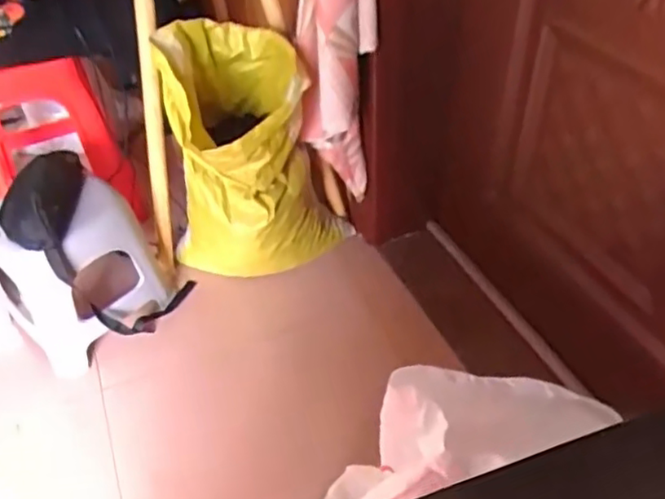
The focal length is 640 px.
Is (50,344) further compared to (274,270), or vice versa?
(274,270)

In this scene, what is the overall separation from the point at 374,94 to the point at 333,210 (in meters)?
0.383

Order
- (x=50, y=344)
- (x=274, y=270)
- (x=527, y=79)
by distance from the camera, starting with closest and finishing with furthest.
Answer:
(x=527, y=79)
(x=50, y=344)
(x=274, y=270)

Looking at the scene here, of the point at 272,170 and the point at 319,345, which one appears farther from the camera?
the point at 319,345

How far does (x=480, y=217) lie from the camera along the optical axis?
5.227 feet

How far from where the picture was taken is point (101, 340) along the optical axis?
1.302 metres

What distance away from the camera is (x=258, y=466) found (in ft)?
4.527

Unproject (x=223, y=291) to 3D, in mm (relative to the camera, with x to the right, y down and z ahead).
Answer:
(-254, 98, 1469)

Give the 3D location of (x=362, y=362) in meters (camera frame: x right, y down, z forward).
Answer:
(0.064, 0.249, 1.422)

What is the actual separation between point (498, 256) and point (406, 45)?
2.153 feet

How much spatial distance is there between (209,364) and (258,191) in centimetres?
39.5

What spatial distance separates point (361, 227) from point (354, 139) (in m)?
0.336

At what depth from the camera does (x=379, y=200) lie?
1.567 m

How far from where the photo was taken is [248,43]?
124.9cm

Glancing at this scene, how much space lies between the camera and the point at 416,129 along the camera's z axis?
4.574 feet

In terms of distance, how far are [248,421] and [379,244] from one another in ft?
1.912

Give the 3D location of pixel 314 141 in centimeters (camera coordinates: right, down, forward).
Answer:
(-4.1, -23.3, 137.5)

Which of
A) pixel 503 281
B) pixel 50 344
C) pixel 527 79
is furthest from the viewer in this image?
pixel 503 281

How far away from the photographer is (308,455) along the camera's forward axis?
1372 mm

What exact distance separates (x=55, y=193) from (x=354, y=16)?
2.126 ft

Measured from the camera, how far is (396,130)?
4.544 feet

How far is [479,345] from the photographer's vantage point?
4.592 ft

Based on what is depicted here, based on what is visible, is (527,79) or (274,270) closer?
(527,79)
